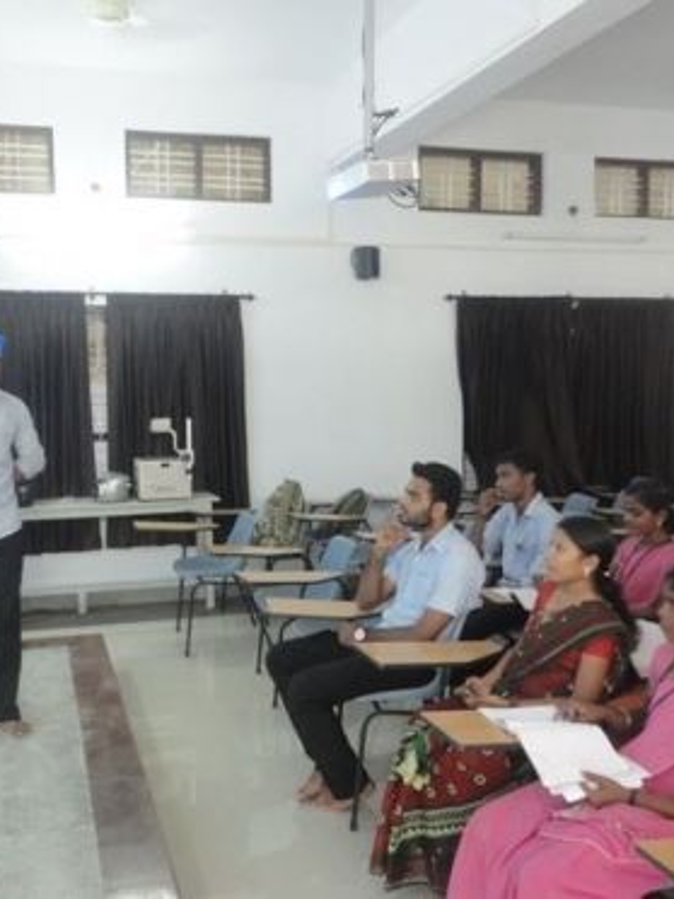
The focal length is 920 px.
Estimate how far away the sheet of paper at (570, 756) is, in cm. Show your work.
Edges: (508, 724), (648, 777)
Actual span ≈ 34.9 cm
Span in the image = √((648 − 508)² + (777 − 724)²) = 150 px
Depth = focal length × actual span / span in the image = 920 × 34.9 / 150 = 214.1 cm
